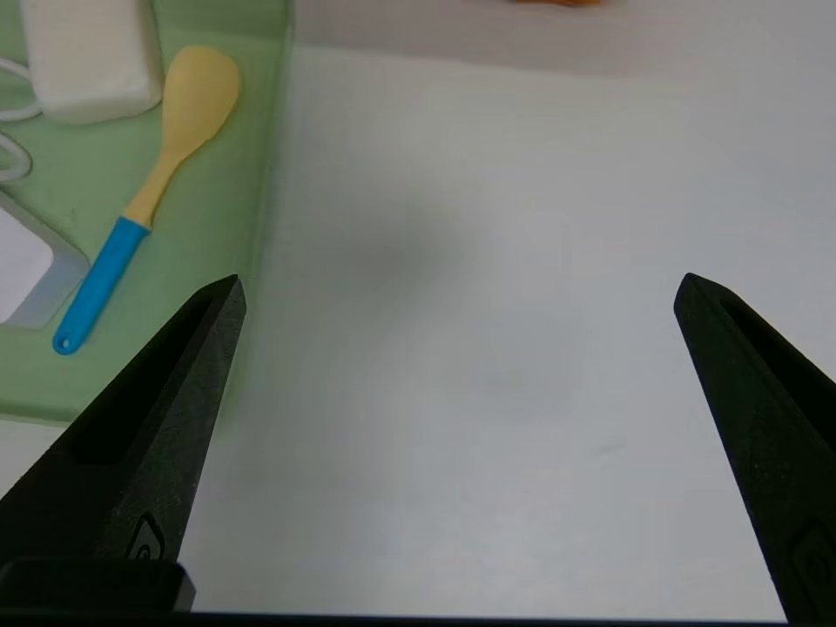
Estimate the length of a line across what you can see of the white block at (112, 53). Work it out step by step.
Actual size ≈ 6.5 cm
Edge pixels: (30, 65), (158, 47)
Size in the image = √((158 − 30)² + (65 − 47)²) = 129 px
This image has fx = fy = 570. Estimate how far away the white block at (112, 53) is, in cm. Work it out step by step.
Distance = focal length × actual size ÷ size in the image = 570 × 6.5 ÷ 129 = 28.7 cm
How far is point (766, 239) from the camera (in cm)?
31.6
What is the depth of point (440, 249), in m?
0.313
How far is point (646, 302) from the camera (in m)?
0.313
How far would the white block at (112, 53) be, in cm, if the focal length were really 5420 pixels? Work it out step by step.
Distance = focal length × actual size ÷ size in the image = 5420 × 6.5 ÷ 129 = 273.1 cm
